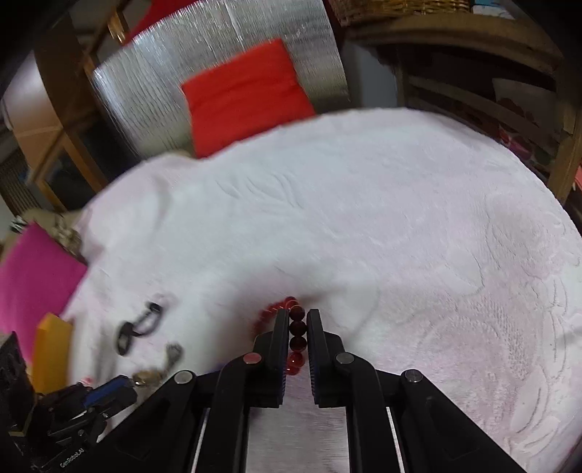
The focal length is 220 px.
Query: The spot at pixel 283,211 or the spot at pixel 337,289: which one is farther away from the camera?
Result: spot at pixel 283,211
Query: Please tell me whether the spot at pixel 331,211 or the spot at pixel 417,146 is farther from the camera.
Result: spot at pixel 417,146
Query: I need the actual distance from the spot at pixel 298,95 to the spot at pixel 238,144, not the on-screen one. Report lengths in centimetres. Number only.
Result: 28.1
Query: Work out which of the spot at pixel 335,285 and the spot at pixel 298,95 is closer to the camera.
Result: spot at pixel 335,285
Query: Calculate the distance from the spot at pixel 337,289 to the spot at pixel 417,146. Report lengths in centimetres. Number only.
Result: 26.2
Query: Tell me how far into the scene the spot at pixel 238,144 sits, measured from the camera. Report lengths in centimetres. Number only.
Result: 49.1
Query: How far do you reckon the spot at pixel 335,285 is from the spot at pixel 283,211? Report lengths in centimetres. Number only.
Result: 11.3
